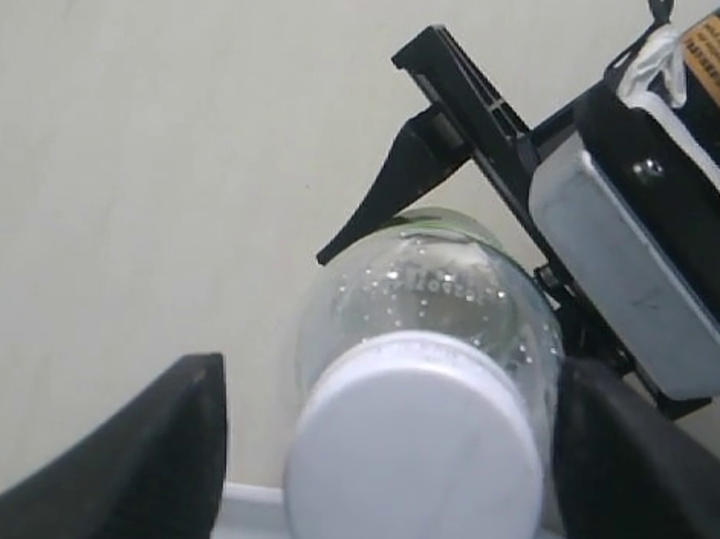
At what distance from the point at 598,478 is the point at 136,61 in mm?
366

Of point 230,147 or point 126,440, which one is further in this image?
point 230,147

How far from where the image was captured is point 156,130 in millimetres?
395

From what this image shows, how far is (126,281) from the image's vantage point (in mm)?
385

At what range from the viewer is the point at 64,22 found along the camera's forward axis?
0.41 meters

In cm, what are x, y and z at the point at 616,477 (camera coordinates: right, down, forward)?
(3.2, 2.6, 9.5)

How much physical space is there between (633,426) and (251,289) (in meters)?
0.29

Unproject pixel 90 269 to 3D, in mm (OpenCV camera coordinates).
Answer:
(-136, -1, 389)

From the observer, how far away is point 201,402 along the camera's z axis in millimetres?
106

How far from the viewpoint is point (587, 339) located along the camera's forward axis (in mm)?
261

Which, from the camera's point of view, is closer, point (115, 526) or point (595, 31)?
point (115, 526)

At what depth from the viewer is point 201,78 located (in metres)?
0.40

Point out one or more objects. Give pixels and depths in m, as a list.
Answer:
- cap [411,477]: 0.121 m

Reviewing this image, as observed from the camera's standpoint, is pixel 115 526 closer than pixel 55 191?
Yes

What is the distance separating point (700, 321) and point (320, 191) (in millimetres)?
226

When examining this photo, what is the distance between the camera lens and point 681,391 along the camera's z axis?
0.19m

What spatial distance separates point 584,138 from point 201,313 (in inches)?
9.46

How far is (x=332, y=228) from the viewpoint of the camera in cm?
37.0
